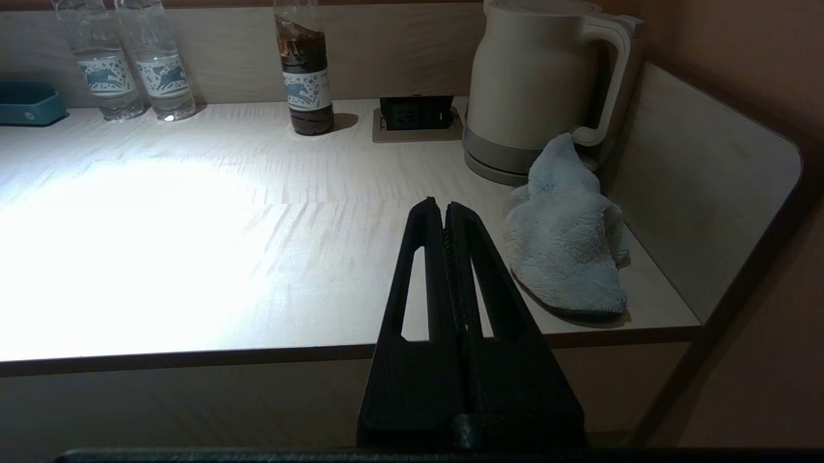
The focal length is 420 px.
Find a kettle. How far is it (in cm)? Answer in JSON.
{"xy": [536, 55], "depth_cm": 41.3}
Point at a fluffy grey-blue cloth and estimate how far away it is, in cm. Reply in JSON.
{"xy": [568, 251], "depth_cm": 33.9}
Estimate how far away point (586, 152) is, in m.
0.460
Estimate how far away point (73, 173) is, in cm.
53.1
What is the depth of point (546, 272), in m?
0.343
